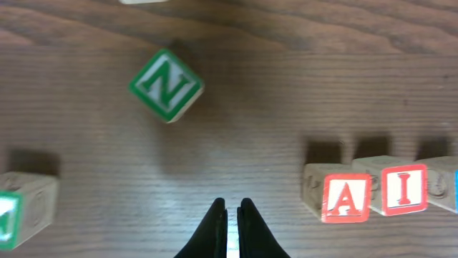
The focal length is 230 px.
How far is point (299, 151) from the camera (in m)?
0.166
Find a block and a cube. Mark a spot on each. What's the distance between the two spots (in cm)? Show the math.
Block: at (166, 85), depth ≈ 12.3 cm
Cube: at (336, 186), depth ≈ 13.7 cm
Gap across the image ≈ 11.2 cm
Depth gap = 13.7 - 12.3 = 1.4 cm
Straight-line distance = √(gap across the image² + depth gap²) = √(11.2² + 1.4²) = 11.3 cm
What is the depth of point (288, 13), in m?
0.159
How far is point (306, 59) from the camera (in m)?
0.163
